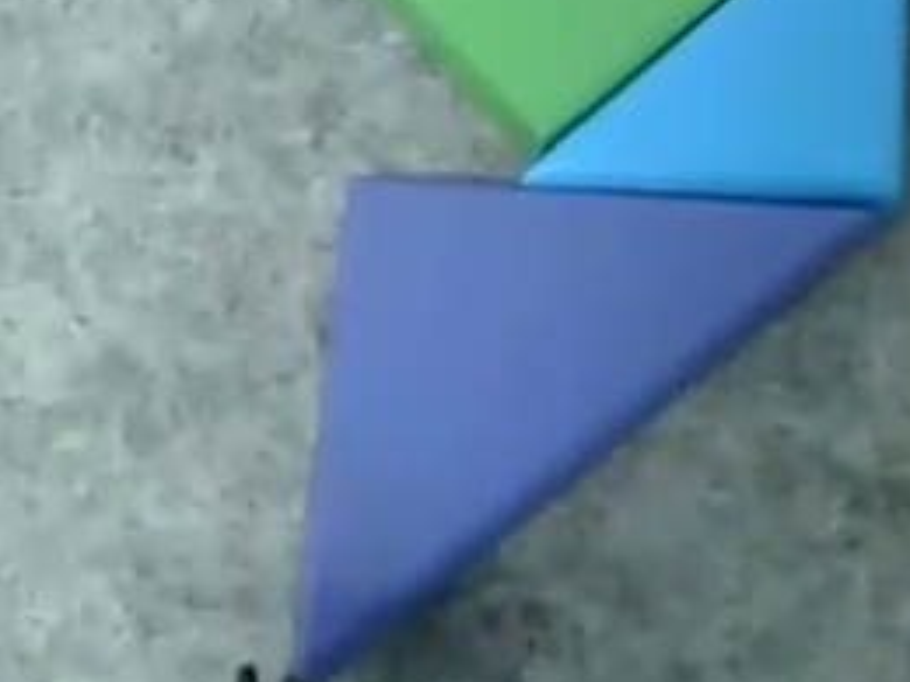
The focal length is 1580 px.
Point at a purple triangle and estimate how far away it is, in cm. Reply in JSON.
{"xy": [519, 323], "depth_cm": 14.0}
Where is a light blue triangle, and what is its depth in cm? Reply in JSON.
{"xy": [782, 96], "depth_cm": 14.2}
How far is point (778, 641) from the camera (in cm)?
14.0
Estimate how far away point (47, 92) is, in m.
0.161
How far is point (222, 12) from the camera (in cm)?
16.1
